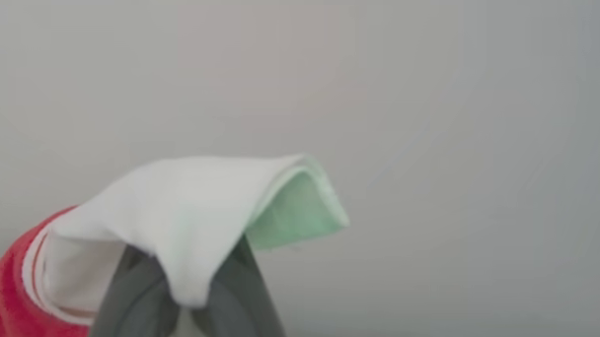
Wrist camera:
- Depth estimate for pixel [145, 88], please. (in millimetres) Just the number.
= 566
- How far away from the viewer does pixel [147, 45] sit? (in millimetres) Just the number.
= 533
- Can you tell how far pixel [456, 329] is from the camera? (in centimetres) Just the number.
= 71.1
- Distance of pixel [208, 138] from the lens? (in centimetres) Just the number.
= 59.4
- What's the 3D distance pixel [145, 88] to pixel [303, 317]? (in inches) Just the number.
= 15.7
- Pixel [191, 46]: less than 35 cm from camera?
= No
